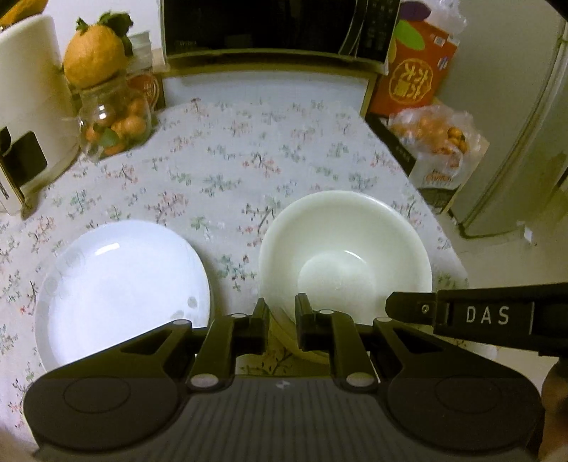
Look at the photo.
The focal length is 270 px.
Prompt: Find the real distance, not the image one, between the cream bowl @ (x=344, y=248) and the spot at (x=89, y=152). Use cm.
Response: 42.1

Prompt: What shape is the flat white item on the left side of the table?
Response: Round, like a disc

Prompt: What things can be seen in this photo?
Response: A plate, a bowl, a patterned tablecloth, a jar and a plastic bag with orange items in them, a large orange fruit-like object, a reddish-orange box, a dark screen-like object and a black gripper.

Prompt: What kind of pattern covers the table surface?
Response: Floral

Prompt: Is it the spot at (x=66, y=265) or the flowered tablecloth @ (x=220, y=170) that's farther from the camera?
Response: flowered tablecloth @ (x=220, y=170)

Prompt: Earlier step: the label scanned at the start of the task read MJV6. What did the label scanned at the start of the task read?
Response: It read MJV6

